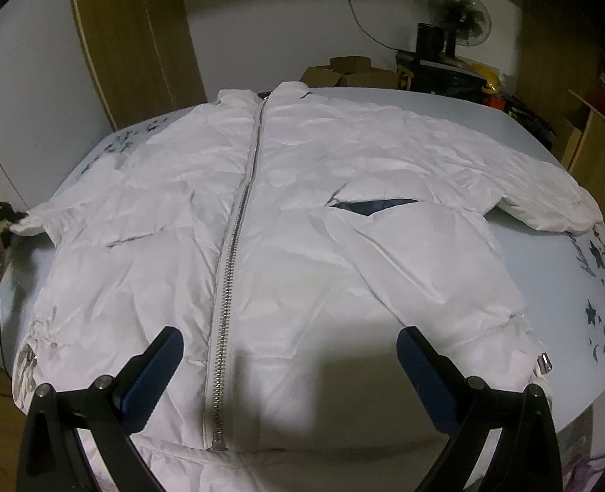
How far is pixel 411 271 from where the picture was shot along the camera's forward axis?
173mm

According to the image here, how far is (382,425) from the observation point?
0.113 meters

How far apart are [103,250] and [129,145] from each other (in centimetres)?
47.4

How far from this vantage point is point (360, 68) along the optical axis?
129.8cm

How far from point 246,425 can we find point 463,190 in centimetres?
29.0

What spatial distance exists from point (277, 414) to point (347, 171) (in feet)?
0.775

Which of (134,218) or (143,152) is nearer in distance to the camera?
(134,218)

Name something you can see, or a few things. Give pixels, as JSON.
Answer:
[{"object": "tabletop", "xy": [538, 264]}]

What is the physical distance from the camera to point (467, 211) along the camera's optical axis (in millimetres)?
207

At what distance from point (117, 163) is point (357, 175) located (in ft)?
1.414

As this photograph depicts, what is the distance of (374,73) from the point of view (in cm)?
117.0

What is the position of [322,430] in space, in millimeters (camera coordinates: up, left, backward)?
(-106, -13, -120)

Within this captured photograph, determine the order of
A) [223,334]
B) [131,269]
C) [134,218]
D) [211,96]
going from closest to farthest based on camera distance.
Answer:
[223,334]
[131,269]
[134,218]
[211,96]

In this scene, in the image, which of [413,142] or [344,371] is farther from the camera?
[413,142]

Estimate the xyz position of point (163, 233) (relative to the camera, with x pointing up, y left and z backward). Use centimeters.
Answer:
(1.4, 14.0, -23.2)

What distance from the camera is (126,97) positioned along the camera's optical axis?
77.6cm

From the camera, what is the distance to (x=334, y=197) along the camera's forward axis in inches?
9.23

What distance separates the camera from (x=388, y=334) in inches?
5.79
